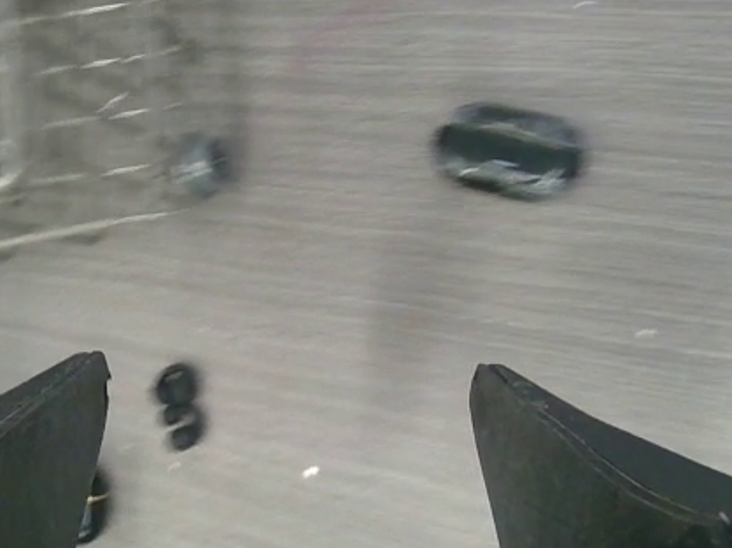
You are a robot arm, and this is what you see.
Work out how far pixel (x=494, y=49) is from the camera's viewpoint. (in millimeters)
Roughly 337 millimeters

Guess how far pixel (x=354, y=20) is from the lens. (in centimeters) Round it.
Roughly 36 centimeters

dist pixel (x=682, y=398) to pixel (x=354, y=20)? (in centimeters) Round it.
Roughly 24 centimeters

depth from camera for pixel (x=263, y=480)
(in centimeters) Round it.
Roughly 35 centimeters

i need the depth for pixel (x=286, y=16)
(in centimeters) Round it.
Roughly 37 centimeters

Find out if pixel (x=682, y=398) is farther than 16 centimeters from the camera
Yes

